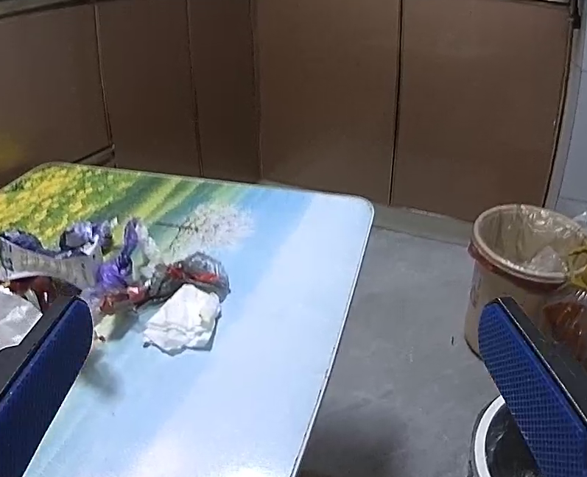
**Question:** With the tissue near (185, 319) as zero, what's the depth of the oil bottle near (582, 315)? Roughly is fine.
**Answer:** 12 inches

**Question:** Depth of the surface at (6, 365) from the viewer? Roughly is fine.
**Answer:** 3 inches

**Question:** What's nearer the camera in this picture, the surface at (370, 190) or the surface at (146, 48)?
**Answer:** The surface at (146, 48)

